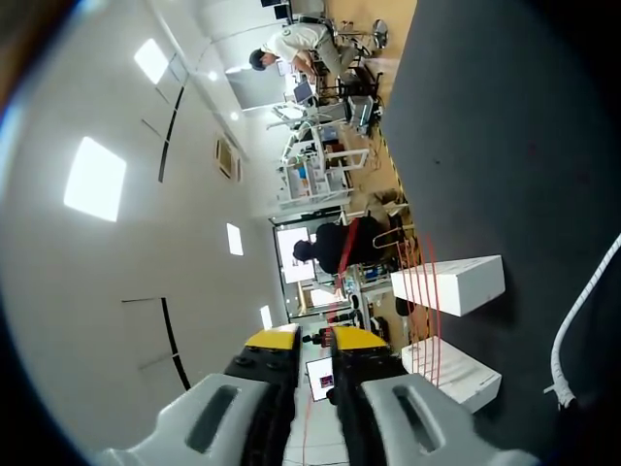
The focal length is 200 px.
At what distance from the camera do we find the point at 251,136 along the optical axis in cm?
509.5

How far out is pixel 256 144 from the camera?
5074mm

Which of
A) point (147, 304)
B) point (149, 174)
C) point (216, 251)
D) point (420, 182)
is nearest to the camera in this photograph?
point (420, 182)

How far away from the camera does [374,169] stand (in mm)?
2880

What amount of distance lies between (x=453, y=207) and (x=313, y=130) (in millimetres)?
3176

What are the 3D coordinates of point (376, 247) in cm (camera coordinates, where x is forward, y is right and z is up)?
(154.1, 47.7, -7.3)

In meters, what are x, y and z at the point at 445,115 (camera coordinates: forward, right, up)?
(0.278, 0.248, 0.233)

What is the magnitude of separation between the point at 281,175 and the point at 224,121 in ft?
6.544

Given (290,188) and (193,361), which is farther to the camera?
(290,188)

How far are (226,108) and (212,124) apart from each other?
1.034 m

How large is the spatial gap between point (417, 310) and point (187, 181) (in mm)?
3432

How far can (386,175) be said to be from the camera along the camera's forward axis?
2.446 meters

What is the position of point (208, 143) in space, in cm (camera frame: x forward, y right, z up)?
(300.6, -191.4, 168.2)

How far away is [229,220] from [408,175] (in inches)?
145.63

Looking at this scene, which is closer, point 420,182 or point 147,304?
point 420,182

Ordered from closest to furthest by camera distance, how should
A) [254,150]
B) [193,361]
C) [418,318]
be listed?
[193,361] → [418,318] → [254,150]

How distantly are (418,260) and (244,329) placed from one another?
3.095 m

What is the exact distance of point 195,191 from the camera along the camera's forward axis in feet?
8.352

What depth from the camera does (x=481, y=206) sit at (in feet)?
0.848

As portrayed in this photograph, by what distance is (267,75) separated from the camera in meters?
3.993

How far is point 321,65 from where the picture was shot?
366.9 centimetres

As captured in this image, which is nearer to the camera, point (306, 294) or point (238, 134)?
point (238, 134)

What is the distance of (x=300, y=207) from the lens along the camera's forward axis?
5007mm
